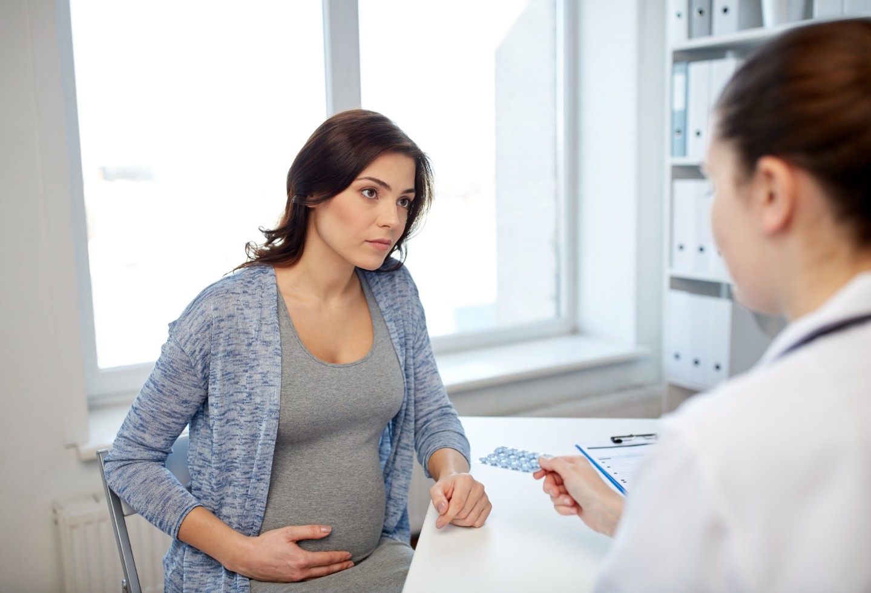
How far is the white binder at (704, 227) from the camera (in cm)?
263.3
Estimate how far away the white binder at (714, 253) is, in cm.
260.5
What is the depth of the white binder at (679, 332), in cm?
281.1
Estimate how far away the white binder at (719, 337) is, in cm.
264.6
